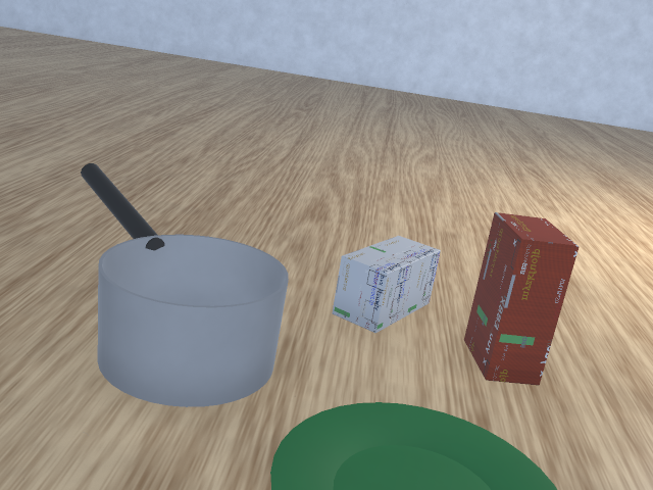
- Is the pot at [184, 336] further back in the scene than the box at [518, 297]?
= No
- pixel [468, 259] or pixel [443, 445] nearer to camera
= pixel [443, 445]
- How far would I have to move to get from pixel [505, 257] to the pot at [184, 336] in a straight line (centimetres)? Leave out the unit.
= 32.8
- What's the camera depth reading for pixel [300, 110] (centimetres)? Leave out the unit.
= 221.4
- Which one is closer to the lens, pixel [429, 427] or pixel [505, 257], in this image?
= pixel [429, 427]
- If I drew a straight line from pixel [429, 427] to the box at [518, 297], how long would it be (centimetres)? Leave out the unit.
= 16.8
